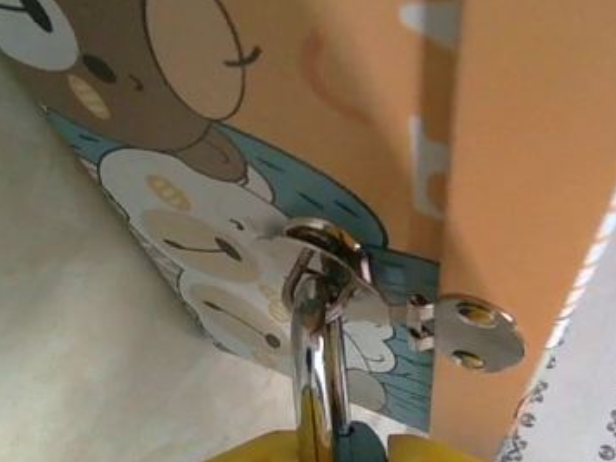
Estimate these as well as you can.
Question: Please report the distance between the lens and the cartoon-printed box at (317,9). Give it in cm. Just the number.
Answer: 5.2

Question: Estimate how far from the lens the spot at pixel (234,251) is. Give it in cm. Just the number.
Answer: 10.6

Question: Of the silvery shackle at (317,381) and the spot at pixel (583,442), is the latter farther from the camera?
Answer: yes

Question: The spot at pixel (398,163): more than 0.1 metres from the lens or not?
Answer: no

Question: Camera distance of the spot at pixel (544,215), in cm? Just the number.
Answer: 6.0

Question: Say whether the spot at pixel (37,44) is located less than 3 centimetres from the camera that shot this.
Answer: no

